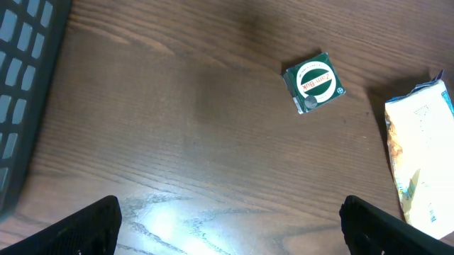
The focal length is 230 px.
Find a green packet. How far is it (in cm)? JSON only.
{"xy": [313, 82], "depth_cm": 30.5}
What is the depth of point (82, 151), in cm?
29.1
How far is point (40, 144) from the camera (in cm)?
28.6
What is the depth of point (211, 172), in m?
0.31
